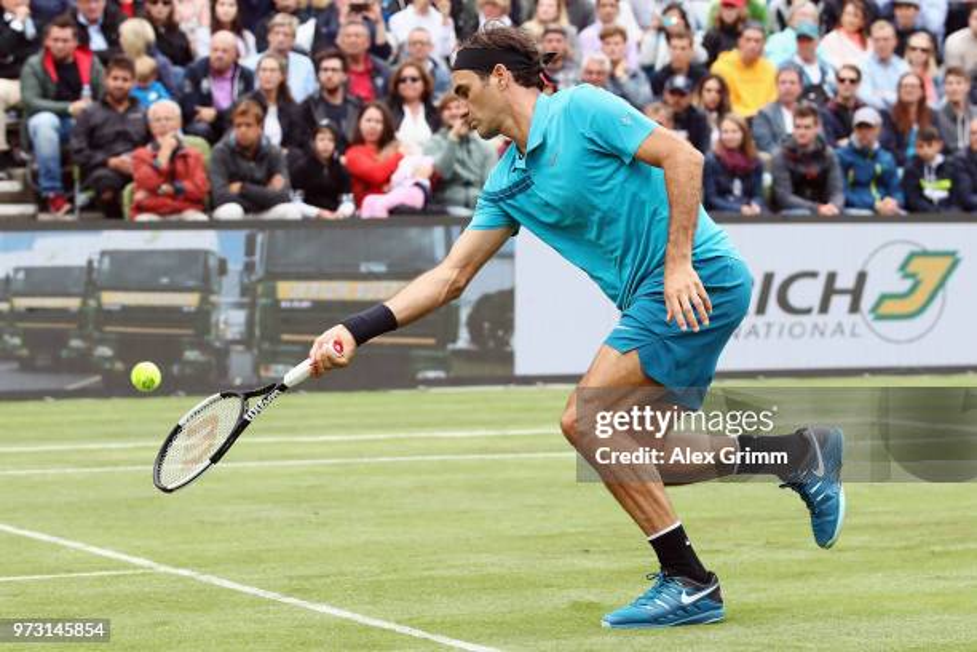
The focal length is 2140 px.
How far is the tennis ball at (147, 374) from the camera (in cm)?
1260.9
